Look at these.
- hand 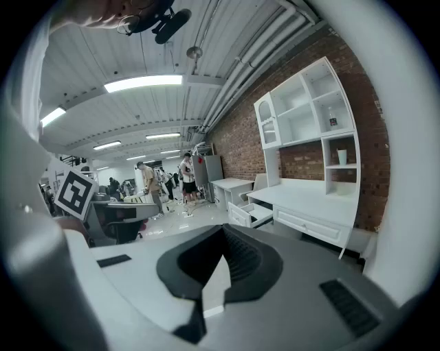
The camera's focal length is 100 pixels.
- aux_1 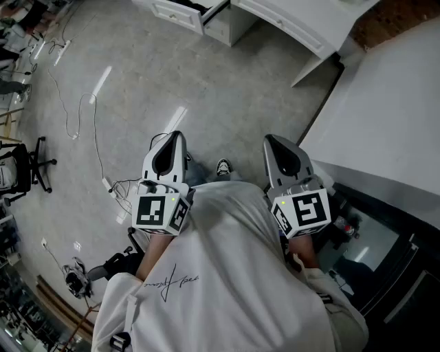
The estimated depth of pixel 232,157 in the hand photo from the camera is 267 centimeters.
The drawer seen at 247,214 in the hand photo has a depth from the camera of 77 centimeters.
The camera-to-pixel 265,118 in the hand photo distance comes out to 111 centimeters.
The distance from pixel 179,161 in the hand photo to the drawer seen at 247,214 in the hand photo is 436 centimeters.
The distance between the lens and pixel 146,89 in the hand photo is 146 centimeters.
